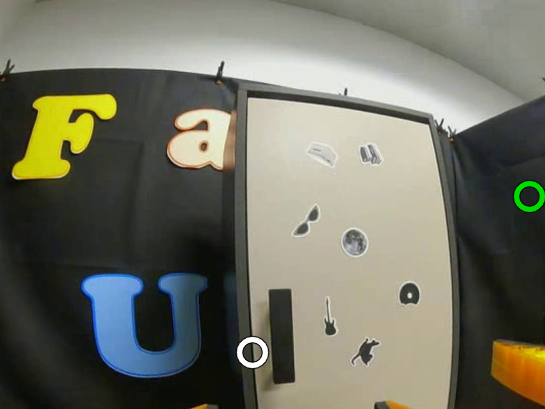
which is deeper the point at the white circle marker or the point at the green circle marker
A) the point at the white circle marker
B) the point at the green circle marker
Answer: B
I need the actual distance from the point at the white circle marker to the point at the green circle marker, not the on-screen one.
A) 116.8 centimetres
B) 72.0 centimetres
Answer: A
